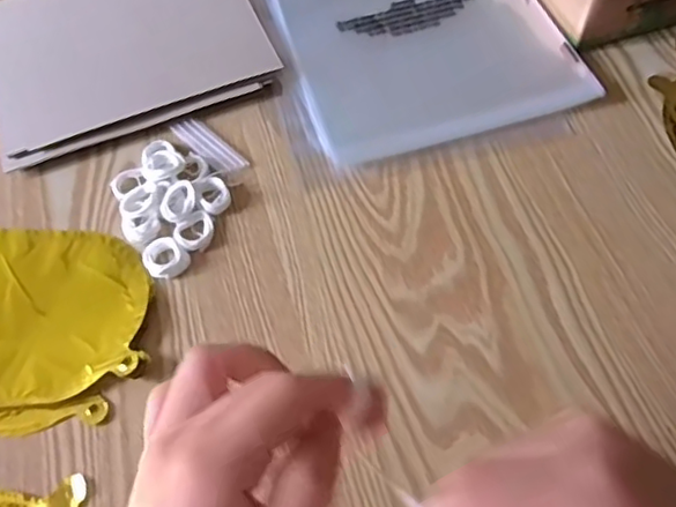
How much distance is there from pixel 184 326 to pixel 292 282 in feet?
0.24

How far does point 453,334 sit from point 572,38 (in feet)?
0.84

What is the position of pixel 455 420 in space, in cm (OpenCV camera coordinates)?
(6.5, 9.0, 40.7)

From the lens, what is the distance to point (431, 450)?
15.78 inches

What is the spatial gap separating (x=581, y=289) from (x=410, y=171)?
0.436ft

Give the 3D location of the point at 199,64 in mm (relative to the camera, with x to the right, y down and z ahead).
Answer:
(-110, -150, 529)

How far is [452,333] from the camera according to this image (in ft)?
1.42

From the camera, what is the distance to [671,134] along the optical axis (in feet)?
1.62

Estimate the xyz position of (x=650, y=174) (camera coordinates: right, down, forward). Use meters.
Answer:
(0.212, -0.055, 0.480)

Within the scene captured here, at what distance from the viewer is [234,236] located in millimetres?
462

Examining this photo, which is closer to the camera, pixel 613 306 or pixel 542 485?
pixel 542 485

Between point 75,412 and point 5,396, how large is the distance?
45 mm

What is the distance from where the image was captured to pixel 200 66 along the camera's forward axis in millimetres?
529

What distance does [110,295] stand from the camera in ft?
1.45

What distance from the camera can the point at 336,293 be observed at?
0.44m

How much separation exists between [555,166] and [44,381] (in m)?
0.36

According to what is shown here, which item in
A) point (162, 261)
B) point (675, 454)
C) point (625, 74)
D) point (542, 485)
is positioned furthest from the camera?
point (625, 74)

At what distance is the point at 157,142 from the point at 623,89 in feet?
1.14

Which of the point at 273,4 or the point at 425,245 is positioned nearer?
the point at 425,245

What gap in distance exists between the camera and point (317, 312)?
0.44 meters

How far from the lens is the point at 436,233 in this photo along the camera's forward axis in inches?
18.16

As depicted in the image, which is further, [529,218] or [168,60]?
[168,60]

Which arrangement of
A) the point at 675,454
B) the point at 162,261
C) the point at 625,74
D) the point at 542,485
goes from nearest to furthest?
the point at 542,485
the point at 675,454
the point at 162,261
the point at 625,74
